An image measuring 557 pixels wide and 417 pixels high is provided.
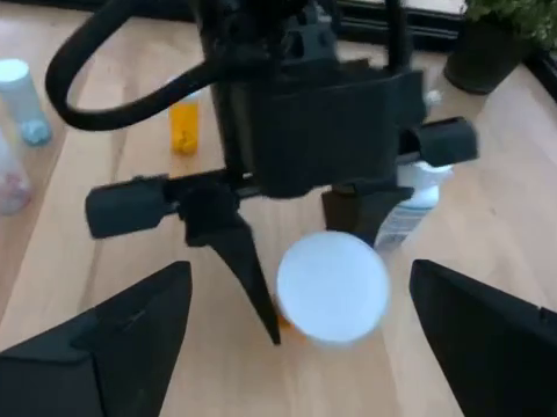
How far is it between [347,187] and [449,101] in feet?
1.022

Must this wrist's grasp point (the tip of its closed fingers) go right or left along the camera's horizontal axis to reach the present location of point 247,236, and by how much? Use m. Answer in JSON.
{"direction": "left", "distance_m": 0.020}

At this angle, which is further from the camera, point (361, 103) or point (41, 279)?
point (41, 279)

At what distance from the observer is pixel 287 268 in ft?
0.500

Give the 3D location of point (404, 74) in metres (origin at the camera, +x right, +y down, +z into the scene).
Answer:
(0.037, -0.040, 0.113)

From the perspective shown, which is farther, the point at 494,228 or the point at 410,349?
the point at 494,228

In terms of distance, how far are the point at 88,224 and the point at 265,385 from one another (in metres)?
0.137

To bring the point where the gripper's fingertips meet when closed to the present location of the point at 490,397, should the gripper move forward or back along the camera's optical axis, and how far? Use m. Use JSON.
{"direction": "back", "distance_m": 0.034}

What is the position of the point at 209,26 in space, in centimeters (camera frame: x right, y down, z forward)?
(-2.9, -7.7, 15.8)

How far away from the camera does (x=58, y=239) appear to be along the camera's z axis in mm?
246

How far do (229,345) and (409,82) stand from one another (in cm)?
17.9

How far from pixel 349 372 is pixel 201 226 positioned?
0.452 ft

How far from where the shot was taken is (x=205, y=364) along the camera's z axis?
217mm

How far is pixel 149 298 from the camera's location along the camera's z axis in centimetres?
7.8

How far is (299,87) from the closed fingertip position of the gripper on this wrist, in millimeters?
55

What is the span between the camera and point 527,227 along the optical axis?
1.094 feet

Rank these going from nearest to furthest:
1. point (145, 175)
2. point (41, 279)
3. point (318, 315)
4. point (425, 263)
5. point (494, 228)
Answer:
point (425, 263) → point (318, 315) → point (41, 279) → point (145, 175) → point (494, 228)

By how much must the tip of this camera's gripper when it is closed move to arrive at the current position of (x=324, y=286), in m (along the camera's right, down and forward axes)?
(0.012, 0.012, 0.041)

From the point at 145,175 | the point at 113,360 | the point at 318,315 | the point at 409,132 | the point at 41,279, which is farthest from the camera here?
the point at 145,175

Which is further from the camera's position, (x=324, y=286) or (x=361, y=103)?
(x=324, y=286)

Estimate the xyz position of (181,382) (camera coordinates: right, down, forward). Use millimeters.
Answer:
(-55, 99, 209)

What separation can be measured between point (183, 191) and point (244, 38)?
0.068 m

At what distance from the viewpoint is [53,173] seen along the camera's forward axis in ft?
0.908

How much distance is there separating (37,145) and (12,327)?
0.488 feet

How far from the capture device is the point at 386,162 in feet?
0.396

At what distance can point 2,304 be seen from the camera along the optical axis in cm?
21.5

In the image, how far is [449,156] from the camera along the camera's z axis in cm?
17.9
